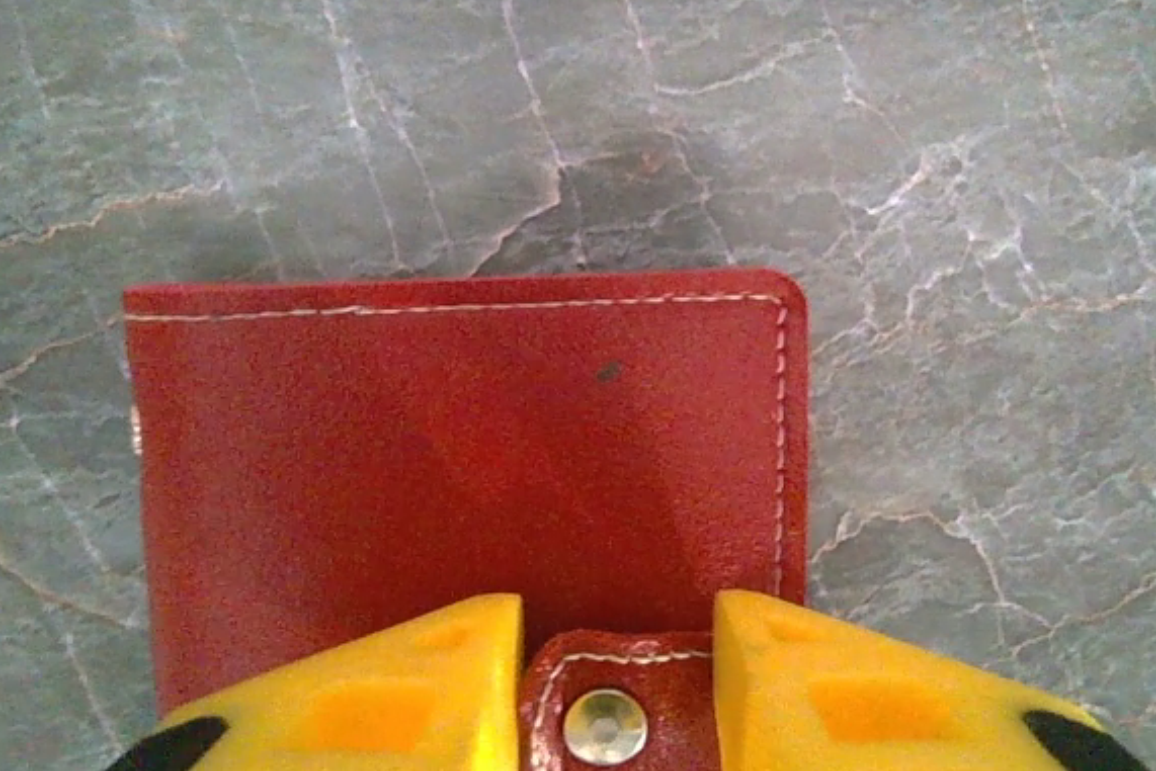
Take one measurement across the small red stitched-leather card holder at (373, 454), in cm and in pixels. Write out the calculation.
Real span ≈ 8.1 cm
Edges: (145, 498), (807, 443)
Span in pixels = sqrt((807 - 145)^2 + (498 - 443)^2) = 664 px
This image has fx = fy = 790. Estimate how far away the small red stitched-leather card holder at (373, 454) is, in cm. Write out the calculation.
Distance = focal length * real span / span in pixels = 790 * 8.1 / 664 = 9.6 cm
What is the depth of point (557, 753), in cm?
9.0
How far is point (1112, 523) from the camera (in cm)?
10.5
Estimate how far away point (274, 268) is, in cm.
9.9
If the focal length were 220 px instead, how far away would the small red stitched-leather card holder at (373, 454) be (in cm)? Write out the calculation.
Distance = focal length * real span / span in pixels = 220 * 8.1 / 664 = 2.7 cm
